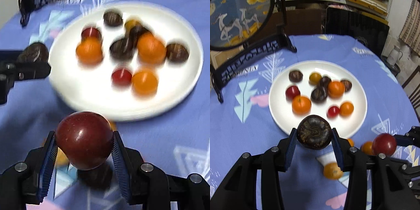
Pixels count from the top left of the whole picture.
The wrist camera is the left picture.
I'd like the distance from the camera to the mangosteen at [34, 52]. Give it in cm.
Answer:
I'd estimate 16.3 cm.
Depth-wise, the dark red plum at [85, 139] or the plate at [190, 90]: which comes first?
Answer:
It's the dark red plum.
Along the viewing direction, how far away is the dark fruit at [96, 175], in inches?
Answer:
Roughly 6.9 in.
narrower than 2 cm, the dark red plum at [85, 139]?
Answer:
Nope
